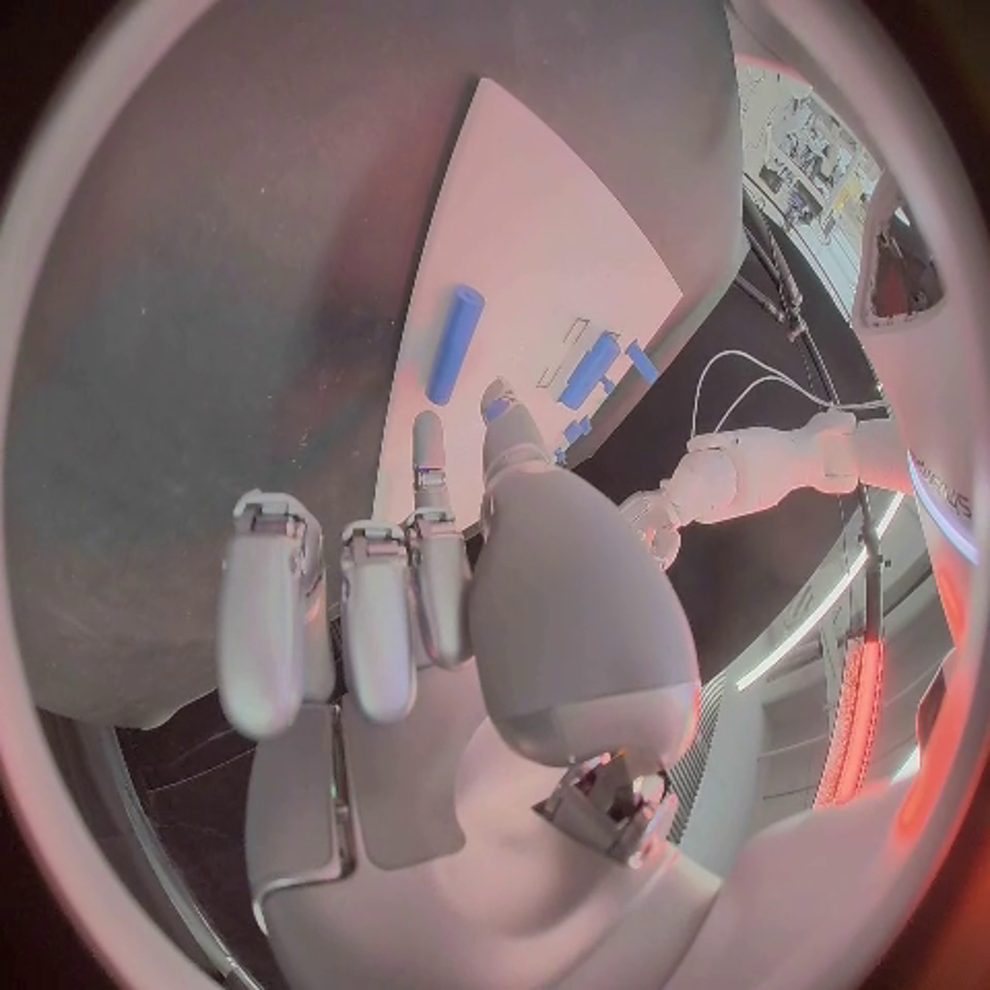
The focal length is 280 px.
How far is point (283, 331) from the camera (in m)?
0.078
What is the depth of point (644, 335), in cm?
31.2
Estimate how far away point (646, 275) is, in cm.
20.1
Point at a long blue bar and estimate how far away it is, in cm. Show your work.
Position in the image: (454, 343)
Opposite edges: (438, 405), (471, 288)
Size in the image = √((471 − 438)² + (405 − 288)²) = 122 px
True size ≈ 5.1 cm
Distance = focal length × true size ÷ size in the image = 280 × 5.1 ÷ 122 = 11.7 cm
